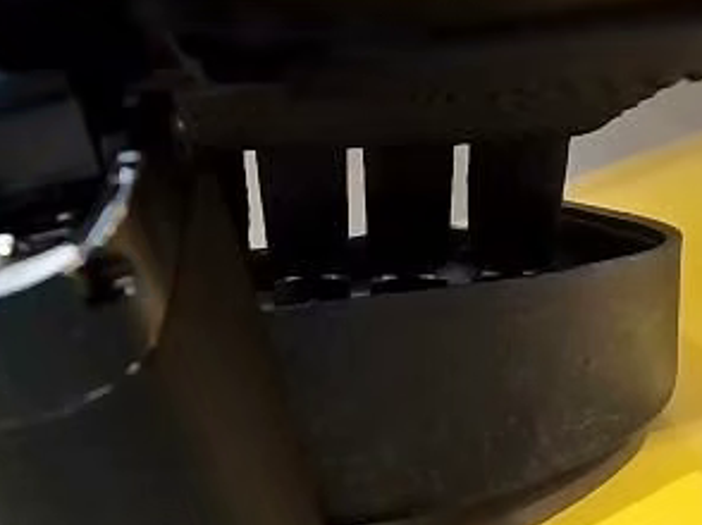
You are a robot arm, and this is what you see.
Operator: Let me know the depth of the spot at (390, 139).
Robot: 8.2 cm
Operator: Let me know the depth of the spot at (306, 414).
Robot: 9.0 cm
Operator: Let me know the depth of the spot at (58, 495).
Robot: 5.5 cm
Operator: Let me know the depth of the spot at (263, 511).
Robot: 6.3 cm
Operator: Let me know the depth of the spot at (368, 311).
Robot: 9.3 cm
Operator: Let me know the depth of the spot at (698, 8).
Robot: 5.8 cm
Operator: How far is the spot at (390, 139) to the spot at (58, 495)?
Robot: 5.0 cm
